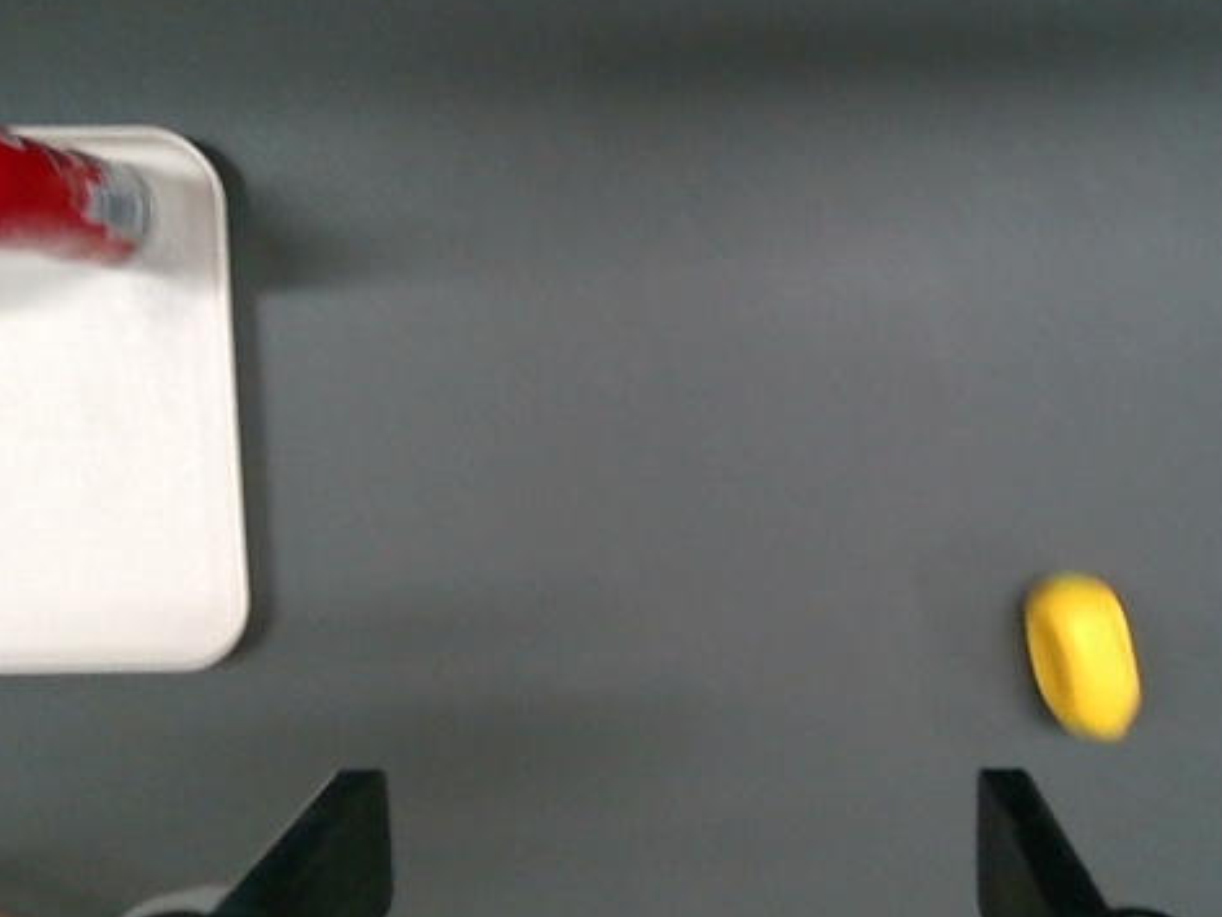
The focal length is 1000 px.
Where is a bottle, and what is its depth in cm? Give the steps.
Location: (14, 185)
Edges: (7, 247), (29, 138)
Span in the image = √((29 - 7)² + (247 - 138)²) = 111 px
Real span ≈ 4.3 cm
Depth = focal length · real span / span in the image = 1000 · 4.3 / 111 = 38.7 cm
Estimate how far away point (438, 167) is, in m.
0.492
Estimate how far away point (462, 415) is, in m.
0.504
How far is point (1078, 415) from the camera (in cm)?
52.3
